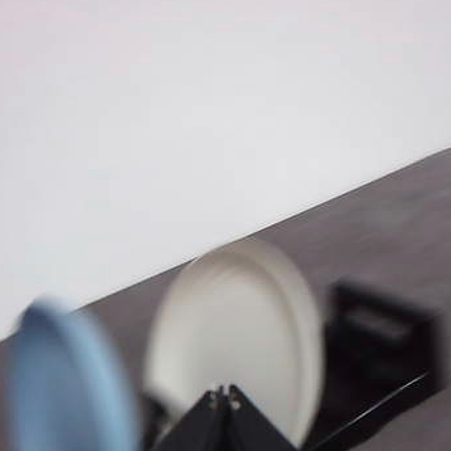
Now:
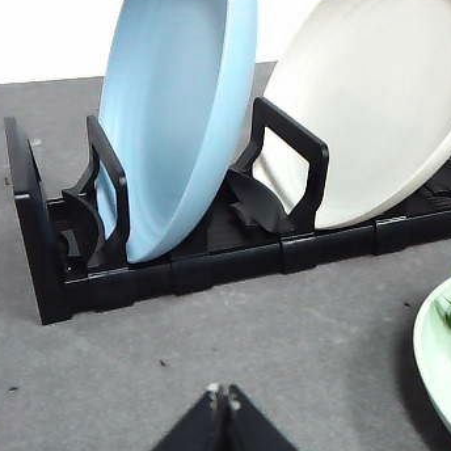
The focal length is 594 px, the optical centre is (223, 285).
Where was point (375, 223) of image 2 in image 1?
out of view
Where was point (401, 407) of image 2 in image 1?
out of view
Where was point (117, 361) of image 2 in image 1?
out of view
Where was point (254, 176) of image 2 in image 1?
hidden
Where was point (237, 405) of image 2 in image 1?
on the gripper
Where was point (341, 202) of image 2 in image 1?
out of view
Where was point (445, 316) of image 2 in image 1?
out of view
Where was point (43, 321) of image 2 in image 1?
out of view
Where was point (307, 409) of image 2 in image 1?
out of view
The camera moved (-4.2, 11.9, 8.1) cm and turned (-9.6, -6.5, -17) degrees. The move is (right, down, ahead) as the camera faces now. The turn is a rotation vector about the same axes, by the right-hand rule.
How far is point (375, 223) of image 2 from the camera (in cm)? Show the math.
Same point in image 1: out of view, so can't triangulate
Depth ~ 37.1 cm
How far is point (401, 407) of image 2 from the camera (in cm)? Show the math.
Same point in image 1: out of view, so can't triangulate
Depth ~ 27.6 cm
